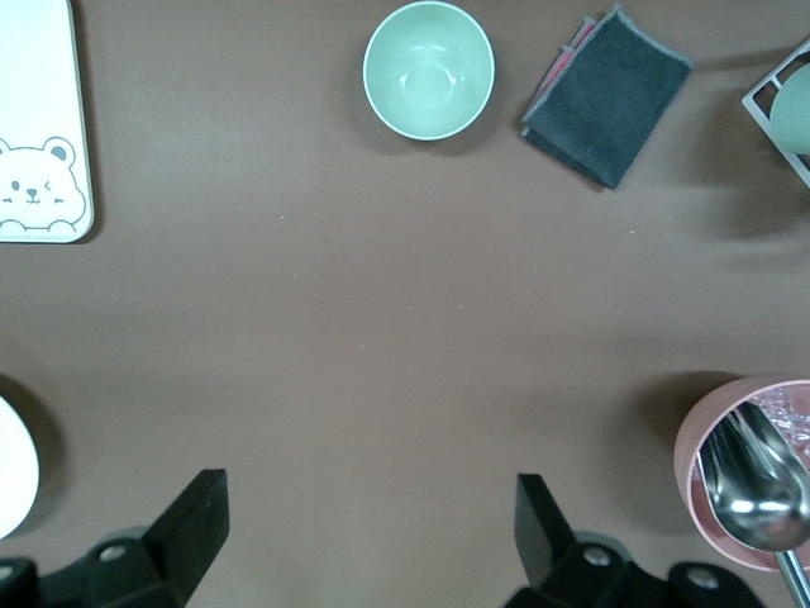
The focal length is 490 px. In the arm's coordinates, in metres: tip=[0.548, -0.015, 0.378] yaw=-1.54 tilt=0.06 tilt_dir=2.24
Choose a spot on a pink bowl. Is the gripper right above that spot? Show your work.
Pink bowl: pixel (710, 411)
Where the gripper would land: (411, 308)
Error right in the image: about 0.290 m
Error up in the image: about -0.092 m
Image right, in the arm's axes = (cos(yaw), sin(yaw)) = (cos(-1.54), sin(-1.54)) = (0.031, -1.000)
Image up, in the arm's axes = (-sin(yaw), cos(yaw)) = (1.000, 0.031)
Move = error right * image right + error up * image up = 0.290 * (0.031, -1.000) + (-0.092) * (1.000, 0.031) = (-0.083, -0.293) m
New position = tip + move = (0.548, -0.015) + (-0.083, -0.293) = (0.465, -0.308) m
Length of the move = sqrt((-0.083)^2 + (-0.293)^2) = 0.305 m
Lined up (within 0.02 m)? 0.305 >= 0.02, so no
